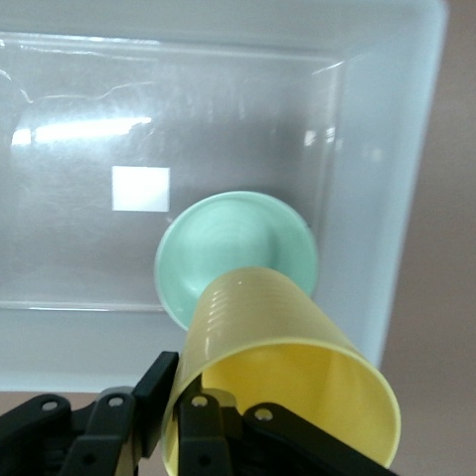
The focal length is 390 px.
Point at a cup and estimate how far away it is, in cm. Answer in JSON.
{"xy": [326, 385], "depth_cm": 17.8}
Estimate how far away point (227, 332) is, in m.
0.14
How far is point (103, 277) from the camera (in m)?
0.33
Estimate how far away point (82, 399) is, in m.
0.34
